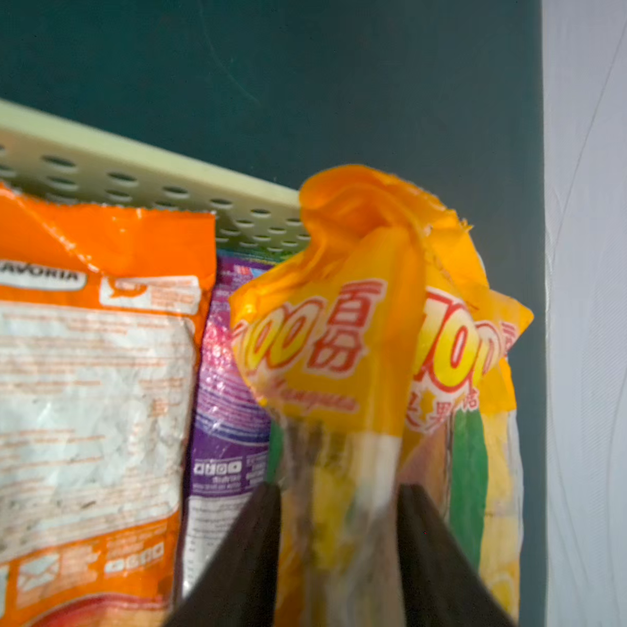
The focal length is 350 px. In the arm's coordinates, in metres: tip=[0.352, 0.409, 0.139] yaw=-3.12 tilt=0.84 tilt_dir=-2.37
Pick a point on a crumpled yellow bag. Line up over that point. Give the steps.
Crumpled yellow bag: at (361, 325)
Spot straight below the gripper: (247, 453)
Gap right in the image ≈ -0.004 m
Gap up in the image ≈ 0.045 m
Image right, in the arm's axes = (cos(yaw), sin(yaw)) = (cos(-3.12), sin(-3.12)) = (-1.000, -0.022)
Image up, in the arm's axes = (-sin(yaw), cos(yaw)) = (0.022, -1.000)
Move = gap right * image right + gap up * image up = -0.004 * (-1.000, -0.022) + 0.045 * (0.022, -1.000) = (0.005, -0.045) m
Target = tip + move = (0.352, 0.409) + (0.005, -0.045) = (0.357, 0.364) m
Length of the move = sqrt(0.005^2 + (-0.045)^2) = 0.045 m
Lined up before moving (within 0.02 m)? 0.045 >= 0.02, so no
